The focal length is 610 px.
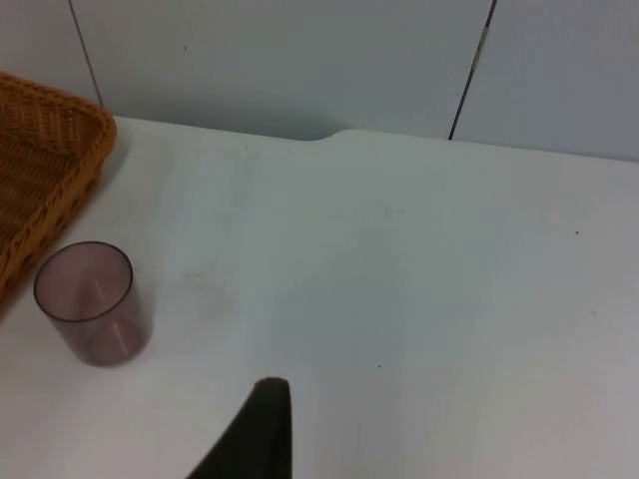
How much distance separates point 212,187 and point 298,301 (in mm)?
166

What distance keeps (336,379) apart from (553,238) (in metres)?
0.28

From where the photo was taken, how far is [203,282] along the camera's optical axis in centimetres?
56.1

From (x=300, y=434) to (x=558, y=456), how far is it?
0.670ft

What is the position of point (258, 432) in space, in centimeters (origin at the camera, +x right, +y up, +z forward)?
(-0.9, -2.6, 9.2)

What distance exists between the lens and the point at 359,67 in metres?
0.62

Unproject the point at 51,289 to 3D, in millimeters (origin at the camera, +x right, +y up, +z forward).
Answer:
(-199, -25, 458)

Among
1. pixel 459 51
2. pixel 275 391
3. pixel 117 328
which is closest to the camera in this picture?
pixel 275 391

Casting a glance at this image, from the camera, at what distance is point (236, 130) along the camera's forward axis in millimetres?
722

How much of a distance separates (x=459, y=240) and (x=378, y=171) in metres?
0.12

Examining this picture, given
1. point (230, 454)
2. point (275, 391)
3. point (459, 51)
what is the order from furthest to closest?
point (459, 51) → point (275, 391) → point (230, 454)

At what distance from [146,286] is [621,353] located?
0.43 metres

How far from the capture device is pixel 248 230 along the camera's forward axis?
60.1cm

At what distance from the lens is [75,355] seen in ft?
1.62

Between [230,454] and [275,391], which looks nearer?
[230,454]

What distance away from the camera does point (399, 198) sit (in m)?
0.64

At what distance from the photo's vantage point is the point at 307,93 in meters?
0.66

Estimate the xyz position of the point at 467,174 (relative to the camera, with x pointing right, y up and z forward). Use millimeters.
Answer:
(163, 91, 667)

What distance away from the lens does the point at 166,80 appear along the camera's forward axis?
66.8cm

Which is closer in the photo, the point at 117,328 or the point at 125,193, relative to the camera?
the point at 117,328

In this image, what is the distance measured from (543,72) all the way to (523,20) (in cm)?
6.8

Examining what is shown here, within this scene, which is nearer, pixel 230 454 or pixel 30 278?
pixel 230 454

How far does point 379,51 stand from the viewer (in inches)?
23.63
